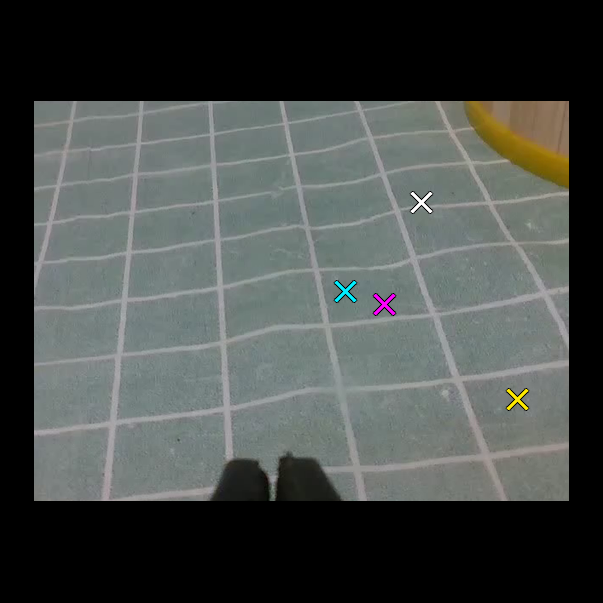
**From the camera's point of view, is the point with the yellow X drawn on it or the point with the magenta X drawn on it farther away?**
The point with the magenta X drawn on it.

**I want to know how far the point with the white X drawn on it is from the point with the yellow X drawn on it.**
14.1 centimetres.

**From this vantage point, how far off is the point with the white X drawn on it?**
41.0 centimetres.

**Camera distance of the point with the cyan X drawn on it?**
35.9 centimetres.

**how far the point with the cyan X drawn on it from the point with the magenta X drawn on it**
2.0 centimetres.

